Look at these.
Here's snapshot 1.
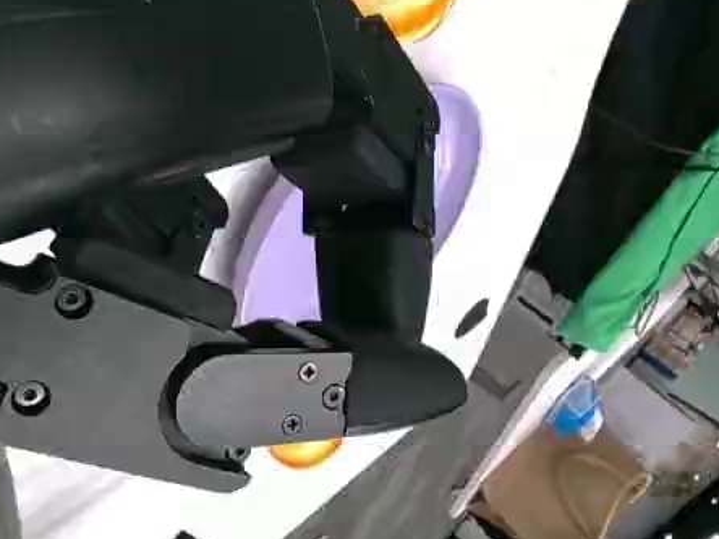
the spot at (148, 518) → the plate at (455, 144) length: 32.6 cm.
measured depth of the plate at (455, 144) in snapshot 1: 40.3 cm.
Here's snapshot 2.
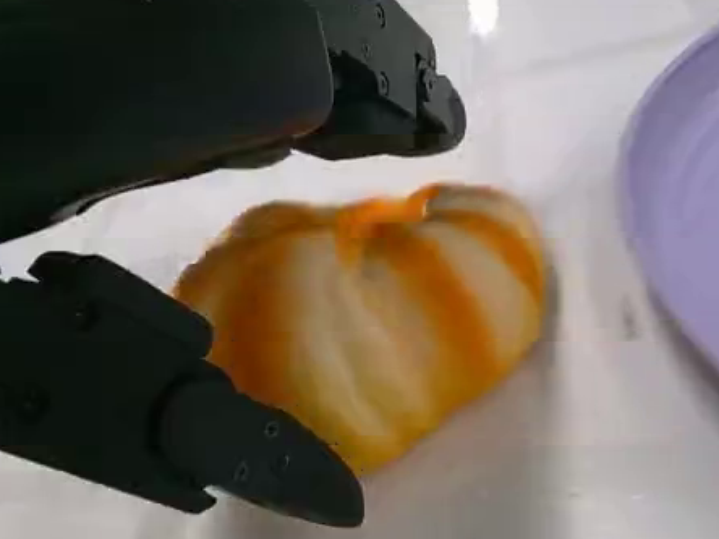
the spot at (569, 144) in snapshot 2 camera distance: 22.5 cm.
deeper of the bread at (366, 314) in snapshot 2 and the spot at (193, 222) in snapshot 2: The spot at (193, 222) in snapshot 2.
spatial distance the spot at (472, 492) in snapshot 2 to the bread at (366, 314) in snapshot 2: 4.8 cm.
